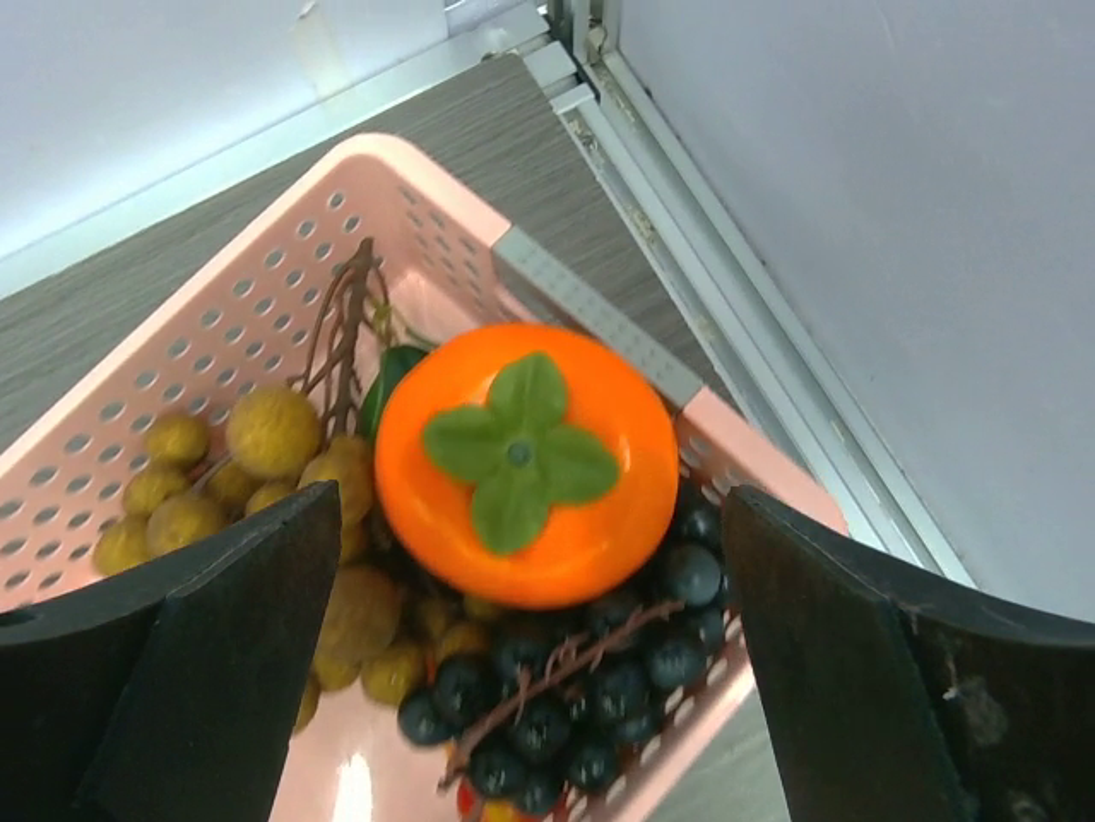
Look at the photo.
For my lab report, what is the width of the yellow fruit at pixel <271, 432>?

1 inch.

is the green leaf at pixel <579, 470> over 1.4 inches wide
Write 1 for yes and 0 for no.

0

closer one? the pink basket / the yellow fruit at pixel <271, 432>

The yellow fruit.

